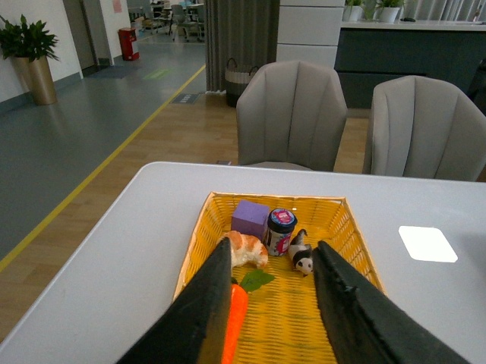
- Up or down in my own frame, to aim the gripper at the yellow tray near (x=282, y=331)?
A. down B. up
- A
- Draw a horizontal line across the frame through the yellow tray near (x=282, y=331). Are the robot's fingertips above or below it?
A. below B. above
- B
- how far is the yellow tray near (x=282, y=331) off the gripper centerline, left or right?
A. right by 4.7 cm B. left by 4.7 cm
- A
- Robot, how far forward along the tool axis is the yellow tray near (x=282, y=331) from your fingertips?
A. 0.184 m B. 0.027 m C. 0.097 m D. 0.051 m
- A
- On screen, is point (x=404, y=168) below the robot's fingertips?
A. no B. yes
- A
